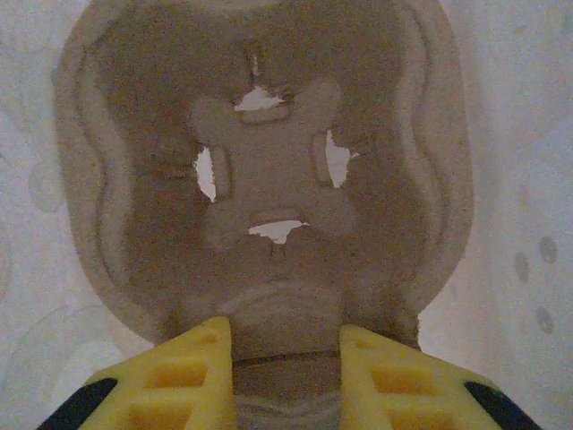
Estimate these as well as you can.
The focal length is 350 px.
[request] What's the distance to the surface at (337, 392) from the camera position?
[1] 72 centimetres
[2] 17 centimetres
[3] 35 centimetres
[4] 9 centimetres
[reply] 4
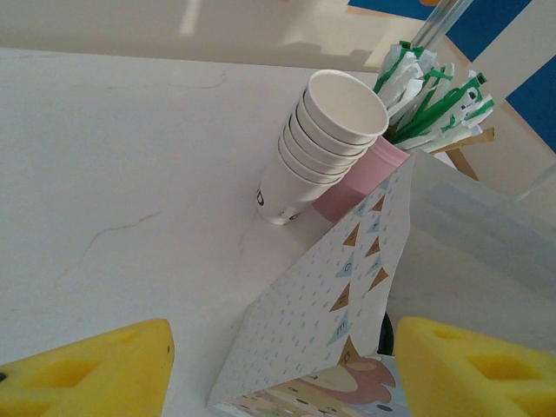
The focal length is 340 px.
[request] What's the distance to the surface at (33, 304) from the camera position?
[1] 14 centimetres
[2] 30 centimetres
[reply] 2
